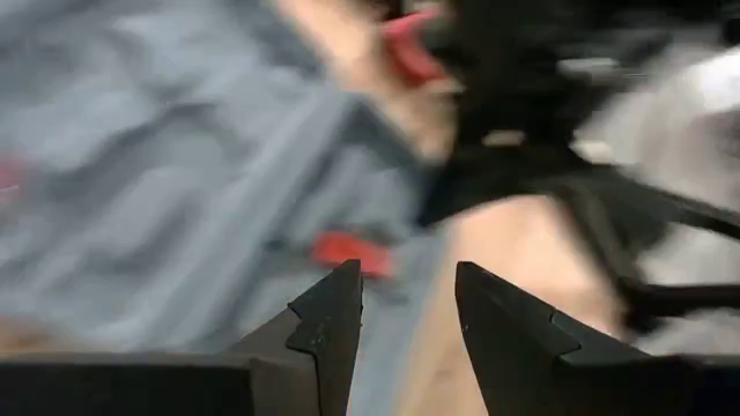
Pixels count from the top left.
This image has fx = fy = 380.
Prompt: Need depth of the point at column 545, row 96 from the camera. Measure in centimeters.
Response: 18.1

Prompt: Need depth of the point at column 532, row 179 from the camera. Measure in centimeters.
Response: 18.6

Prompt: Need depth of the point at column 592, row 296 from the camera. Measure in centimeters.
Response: 45.9

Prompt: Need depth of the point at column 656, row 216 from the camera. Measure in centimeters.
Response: 14.3

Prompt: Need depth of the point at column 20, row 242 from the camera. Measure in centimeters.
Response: 15.1

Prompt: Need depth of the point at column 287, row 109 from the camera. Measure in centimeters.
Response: 24.6

